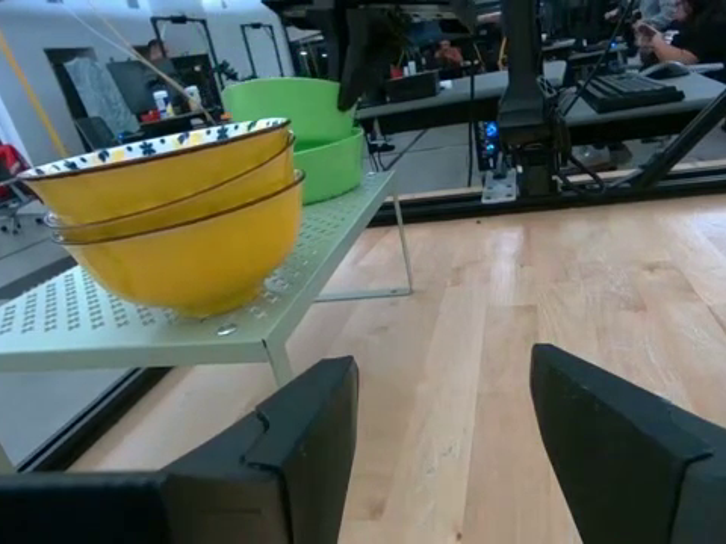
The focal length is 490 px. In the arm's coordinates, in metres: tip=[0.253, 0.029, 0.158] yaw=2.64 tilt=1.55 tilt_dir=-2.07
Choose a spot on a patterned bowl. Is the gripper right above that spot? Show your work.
Patterned bowl: at (99, 186)
Spot straight below the gripper: below the image
Gap right in the image ≈ -0.115 m
Gap up in the image ≈ 0.087 m
Image right, in the arm's axes = (cos(yaw), sin(yaw)) = (cos(2.64), sin(2.64)) = (-0.877, 0.481)
Image up, in the arm's axes = (-sin(yaw), cos(yaw)) = (-0.481, -0.877)
Move = gap right × image right + gap up × image up = -0.115 × (-0.877, 0.481) + 0.087 × (-0.481, -0.877) = (0.059, -0.132) m
Goal = tip + move = (0.253, 0.029) + (0.059, -0.132) = (0.312, -0.103) m
Length of the move = √(0.059² + (-0.132)²) = 0.145 m
Lined up (within 0.02 m)? 0.145 ≥ 0.02, so no
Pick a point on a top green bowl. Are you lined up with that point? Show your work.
Top green bowl: at (297, 97)
Spot straight below the gripper: below the image
Gap right in the image ≈ -0.080 m
Gap up in the image ≈ 0.325 m
Image right, in the arm's axes = (cos(yaw), sin(yaw)) = (cos(2.64), sin(2.64)) = (-0.877, 0.481)
Image up, in the arm's axes = (-sin(yaw), cos(yaw)) = (-0.481, -0.877)
Move = gap right × image right + gap up × image up = -0.080 × (-0.877, 0.481) + 0.325 × (-0.481, -0.877) = (-0.086, -0.324) m
Goal = tip + move = (0.253, 0.029) + (-0.086, -0.324) = (0.167, -0.295) m
Length of the move = √((-0.086)² + (-0.324)²) = 0.335 m
Lined up (within 0.02 m)? 0.335 ≥ 0.02, so no
